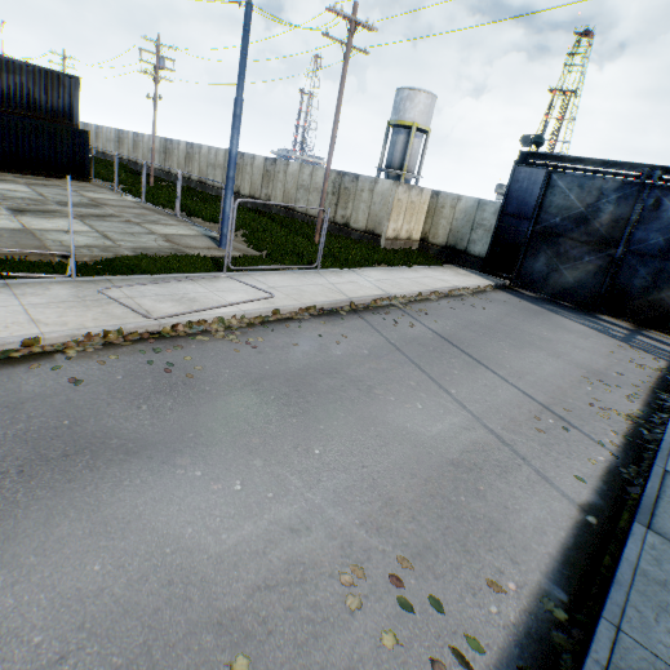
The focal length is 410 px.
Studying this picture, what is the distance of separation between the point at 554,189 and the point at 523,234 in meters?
2.37

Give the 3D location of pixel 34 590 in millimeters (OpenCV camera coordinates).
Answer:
(-2332, 1970, 3401)

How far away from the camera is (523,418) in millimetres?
7538

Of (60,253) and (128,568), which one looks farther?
(60,253)

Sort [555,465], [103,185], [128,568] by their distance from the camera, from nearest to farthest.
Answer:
[128,568] → [555,465] → [103,185]

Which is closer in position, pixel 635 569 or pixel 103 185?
pixel 635 569

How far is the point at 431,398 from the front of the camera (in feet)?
25.0

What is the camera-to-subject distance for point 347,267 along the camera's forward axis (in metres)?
16.0

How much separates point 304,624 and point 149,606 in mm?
1239

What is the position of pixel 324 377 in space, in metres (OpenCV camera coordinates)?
(-0.18, 0.75, 7.58)

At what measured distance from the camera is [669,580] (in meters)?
4.41

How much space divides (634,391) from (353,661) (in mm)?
9649

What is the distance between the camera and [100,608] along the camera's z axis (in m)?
3.37

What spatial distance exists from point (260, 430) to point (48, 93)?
2896cm

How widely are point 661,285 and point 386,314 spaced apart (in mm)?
12553

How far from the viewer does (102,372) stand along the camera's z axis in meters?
6.39

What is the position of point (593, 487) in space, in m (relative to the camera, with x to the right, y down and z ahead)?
(3.70, 2.16, 6.00)

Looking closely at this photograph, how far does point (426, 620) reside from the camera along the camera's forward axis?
3758 millimetres

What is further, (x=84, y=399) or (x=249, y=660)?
(x=84, y=399)

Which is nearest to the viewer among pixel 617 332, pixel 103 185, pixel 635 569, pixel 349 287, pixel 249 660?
pixel 249 660

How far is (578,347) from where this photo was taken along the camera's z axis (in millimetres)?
12436

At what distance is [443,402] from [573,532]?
287cm

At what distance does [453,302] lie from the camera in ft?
48.5
